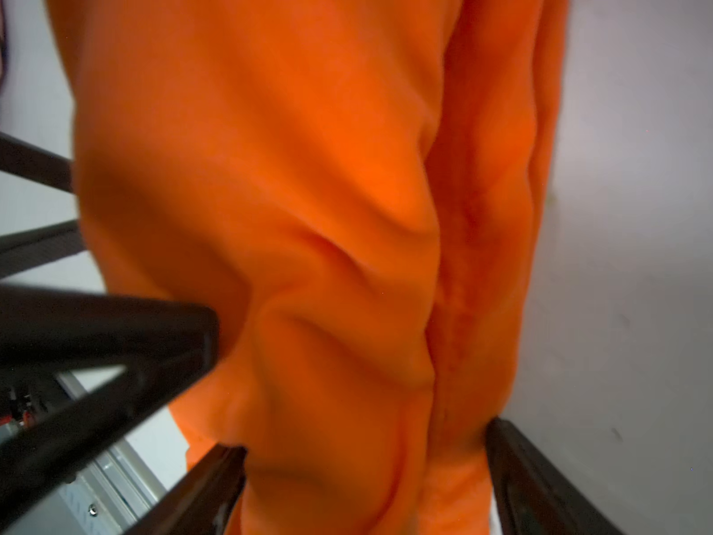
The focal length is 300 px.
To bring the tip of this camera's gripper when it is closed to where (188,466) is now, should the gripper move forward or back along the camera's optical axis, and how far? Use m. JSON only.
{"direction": "forward", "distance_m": 0.023}

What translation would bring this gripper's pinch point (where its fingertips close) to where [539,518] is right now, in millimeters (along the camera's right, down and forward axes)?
(40, 5, -26)

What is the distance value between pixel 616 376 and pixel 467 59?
79 millimetres

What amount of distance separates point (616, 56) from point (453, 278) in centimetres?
5.5

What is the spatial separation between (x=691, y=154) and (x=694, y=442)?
6.1 cm

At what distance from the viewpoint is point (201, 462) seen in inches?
2.93

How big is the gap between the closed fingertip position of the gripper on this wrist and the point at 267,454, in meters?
0.03

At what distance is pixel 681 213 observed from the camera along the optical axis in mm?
61

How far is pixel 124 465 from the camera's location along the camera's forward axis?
0.675ft

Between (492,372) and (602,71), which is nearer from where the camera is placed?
(602,71)

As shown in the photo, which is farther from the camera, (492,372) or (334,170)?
(492,372)

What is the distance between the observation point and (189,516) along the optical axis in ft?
0.21

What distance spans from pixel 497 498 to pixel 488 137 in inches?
3.75

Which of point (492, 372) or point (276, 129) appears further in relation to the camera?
point (492, 372)

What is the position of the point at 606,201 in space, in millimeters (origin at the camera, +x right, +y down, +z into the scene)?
(57, -14, 66)

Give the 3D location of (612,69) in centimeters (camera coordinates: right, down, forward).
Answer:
(5.4, -3.9, 6.1)

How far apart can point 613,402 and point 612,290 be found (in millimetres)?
27

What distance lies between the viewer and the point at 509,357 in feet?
0.27

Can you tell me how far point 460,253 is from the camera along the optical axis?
78 millimetres

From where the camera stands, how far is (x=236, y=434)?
0.08 metres

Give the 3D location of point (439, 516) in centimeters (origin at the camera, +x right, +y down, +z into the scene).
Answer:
(2.6, 7.3, 9.3)

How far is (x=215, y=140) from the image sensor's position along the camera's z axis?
0.198ft

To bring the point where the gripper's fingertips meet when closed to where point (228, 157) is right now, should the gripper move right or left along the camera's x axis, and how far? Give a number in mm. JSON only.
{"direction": "left", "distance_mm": 29}

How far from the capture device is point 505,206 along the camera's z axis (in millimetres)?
71

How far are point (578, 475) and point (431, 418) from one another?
0.135 ft
